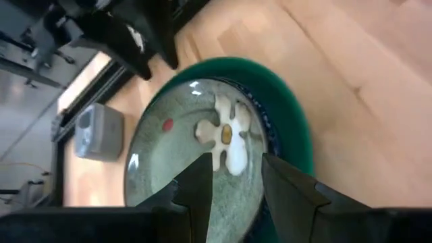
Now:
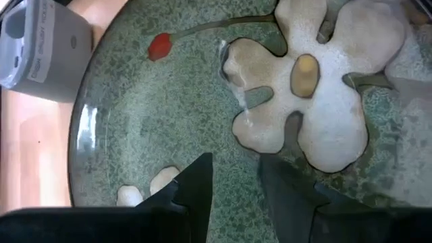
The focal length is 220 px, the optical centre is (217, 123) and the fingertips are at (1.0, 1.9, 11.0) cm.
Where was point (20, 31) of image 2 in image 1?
[87, 124]
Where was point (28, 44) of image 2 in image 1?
[91, 131]
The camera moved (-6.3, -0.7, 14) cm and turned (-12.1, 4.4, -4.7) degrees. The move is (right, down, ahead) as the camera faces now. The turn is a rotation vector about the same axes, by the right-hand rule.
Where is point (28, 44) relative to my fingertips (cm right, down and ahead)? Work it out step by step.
Match in image 1: (91, 131)
Lens distortion: small
Corrected for the turn = (91, 131) rotated by (12.1, -4.4, 4.7) degrees = (66, 71)
Disparity in x = 66 − 28 = 38 px
Pixels from centre = 66 − 217 = -151 px
Depth = (focal length × move right − pixels from centre × move ahead) ÷ disparity = (220 × (-6.3) − (-151) × 14) ÷ 38 = (-1386 − (-2114)) ÷ 38 = 728 ÷ 38 = 19.2 cm
Right of the camera ≈ -16.9 cm
Down from the camera ≈ -7.0 cm
From the fingertips = (right, down, depth) − fingertips = (-16.9, -7.0, 19.2) − (1.0, 1.9, 11.0) = (-17.9, -8.9, 8.2) cm
If I closed now, would that point be between the fingertips? no
